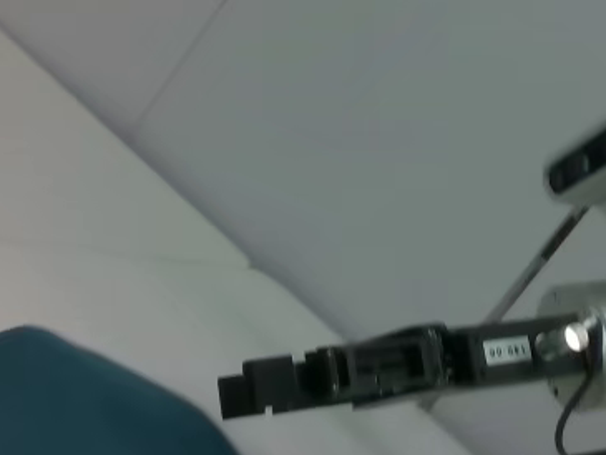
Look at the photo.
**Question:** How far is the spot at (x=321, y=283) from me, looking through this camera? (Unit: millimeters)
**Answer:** approximately 905 mm

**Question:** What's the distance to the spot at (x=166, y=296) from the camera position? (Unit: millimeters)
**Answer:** approximately 688 mm

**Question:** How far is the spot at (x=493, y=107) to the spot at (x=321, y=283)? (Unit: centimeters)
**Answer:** approximately 22 cm

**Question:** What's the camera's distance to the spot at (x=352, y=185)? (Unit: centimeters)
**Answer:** approximately 90 cm

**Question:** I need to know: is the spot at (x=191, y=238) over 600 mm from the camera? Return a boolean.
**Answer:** true

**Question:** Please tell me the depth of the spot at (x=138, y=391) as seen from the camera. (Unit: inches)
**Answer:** approximately 18 in

